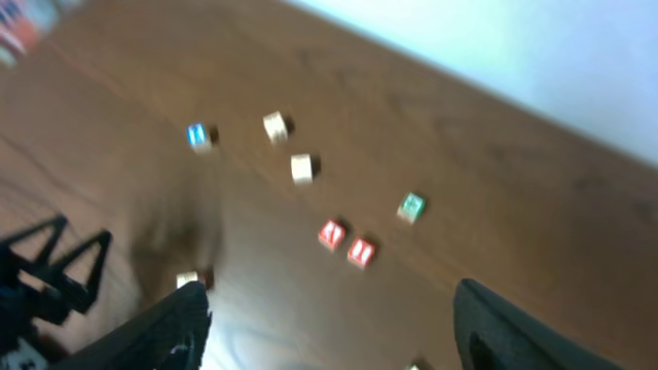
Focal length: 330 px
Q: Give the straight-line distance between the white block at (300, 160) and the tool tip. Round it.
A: Roughly 45 centimetres
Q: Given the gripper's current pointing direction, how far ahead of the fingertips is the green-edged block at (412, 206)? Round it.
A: Roughly 37 centimetres
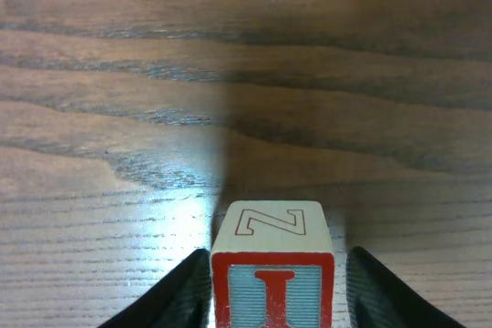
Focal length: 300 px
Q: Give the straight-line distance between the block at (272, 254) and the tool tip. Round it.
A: Roughly 3 centimetres
